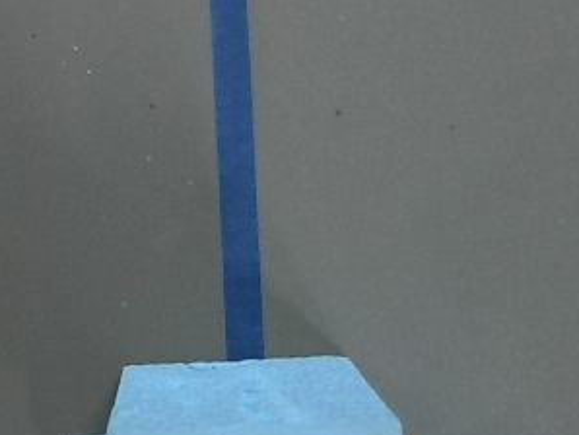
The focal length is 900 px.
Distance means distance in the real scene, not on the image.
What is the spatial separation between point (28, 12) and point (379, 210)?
0.105 metres

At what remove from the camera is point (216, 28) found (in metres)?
0.231

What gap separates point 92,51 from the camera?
228 millimetres

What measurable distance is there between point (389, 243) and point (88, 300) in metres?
0.080

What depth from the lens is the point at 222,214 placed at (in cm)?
23.6

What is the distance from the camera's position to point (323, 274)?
24.0 cm

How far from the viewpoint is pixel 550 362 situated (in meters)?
0.248

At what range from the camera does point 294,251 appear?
239 millimetres

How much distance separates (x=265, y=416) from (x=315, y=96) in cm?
8.6

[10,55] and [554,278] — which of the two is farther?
[554,278]

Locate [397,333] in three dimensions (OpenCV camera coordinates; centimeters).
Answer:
(2.7, 3.0, 24.3)

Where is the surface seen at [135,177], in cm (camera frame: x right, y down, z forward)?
(-4.0, -1.0, 23.2)

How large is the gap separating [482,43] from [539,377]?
8.8 centimetres

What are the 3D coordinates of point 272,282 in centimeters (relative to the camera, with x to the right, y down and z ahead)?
(-0.4, 1.7, 23.9)

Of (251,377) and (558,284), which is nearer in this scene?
(251,377)

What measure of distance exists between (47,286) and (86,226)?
0.019 m

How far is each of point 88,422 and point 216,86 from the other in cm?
9.4

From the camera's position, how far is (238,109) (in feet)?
0.767

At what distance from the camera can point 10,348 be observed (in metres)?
0.233

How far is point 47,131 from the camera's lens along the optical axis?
0.751 ft
